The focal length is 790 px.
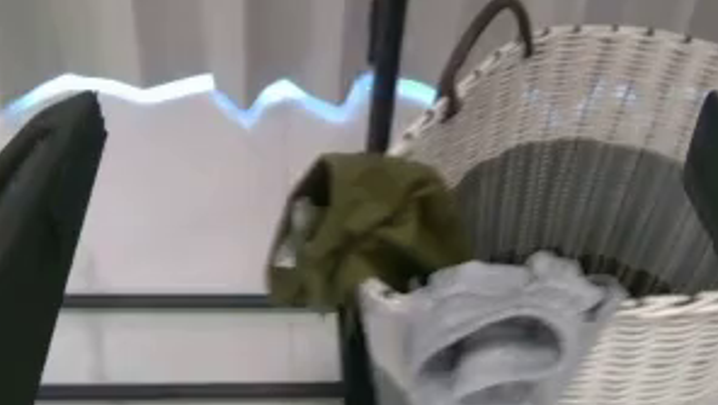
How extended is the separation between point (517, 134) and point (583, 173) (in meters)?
0.122

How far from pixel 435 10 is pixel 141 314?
0.728m

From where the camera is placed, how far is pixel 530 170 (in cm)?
89.0

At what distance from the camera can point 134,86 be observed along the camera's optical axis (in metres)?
1.421

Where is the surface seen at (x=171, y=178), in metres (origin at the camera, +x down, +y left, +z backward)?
(-0.042, 0.307, -1.265)

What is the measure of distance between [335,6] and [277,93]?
218mm

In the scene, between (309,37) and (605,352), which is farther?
(309,37)

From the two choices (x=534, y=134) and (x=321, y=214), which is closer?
(x=321, y=214)

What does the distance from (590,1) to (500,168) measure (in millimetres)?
658

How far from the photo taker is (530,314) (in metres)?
0.449

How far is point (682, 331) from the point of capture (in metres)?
0.555

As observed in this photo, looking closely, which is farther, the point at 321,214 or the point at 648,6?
the point at 648,6

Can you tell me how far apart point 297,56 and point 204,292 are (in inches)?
20.20

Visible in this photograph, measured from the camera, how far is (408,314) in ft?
1.743

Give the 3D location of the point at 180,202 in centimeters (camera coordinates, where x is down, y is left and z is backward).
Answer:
(-0.3, 28.2, -122.5)

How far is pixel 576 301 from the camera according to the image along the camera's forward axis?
1.550 ft

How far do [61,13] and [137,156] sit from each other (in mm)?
300

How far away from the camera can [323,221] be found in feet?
1.772

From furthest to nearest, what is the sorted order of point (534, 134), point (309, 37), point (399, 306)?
1. point (309, 37)
2. point (534, 134)
3. point (399, 306)

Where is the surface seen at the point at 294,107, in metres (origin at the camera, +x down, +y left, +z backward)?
(-0.178, 0.122, -1.443)

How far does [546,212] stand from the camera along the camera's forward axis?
94.1 cm

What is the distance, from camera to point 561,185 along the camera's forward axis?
0.921m

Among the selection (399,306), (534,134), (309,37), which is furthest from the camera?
(309,37)
